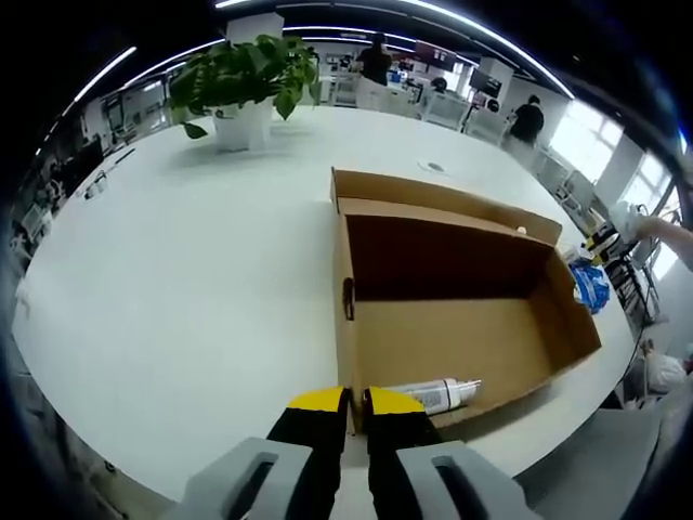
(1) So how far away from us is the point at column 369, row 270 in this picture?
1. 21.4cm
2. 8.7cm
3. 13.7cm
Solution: 1
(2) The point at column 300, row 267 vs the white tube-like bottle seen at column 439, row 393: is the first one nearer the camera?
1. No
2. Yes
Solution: 1
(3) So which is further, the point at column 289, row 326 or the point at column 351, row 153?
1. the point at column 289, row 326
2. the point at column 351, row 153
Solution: 2
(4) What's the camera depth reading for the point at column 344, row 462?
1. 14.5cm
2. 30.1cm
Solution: 1
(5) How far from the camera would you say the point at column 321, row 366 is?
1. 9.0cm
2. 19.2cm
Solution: 2
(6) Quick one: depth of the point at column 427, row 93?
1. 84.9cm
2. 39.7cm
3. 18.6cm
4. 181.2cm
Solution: 4
